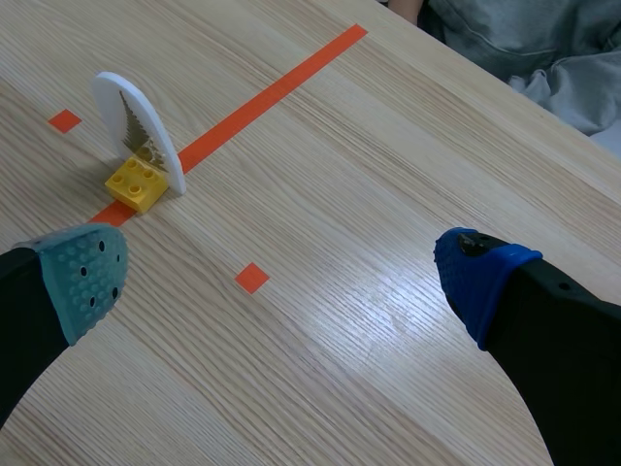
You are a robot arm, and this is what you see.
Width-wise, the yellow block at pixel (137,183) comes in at 1.5 in.
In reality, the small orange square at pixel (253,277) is 0.8 in wide.
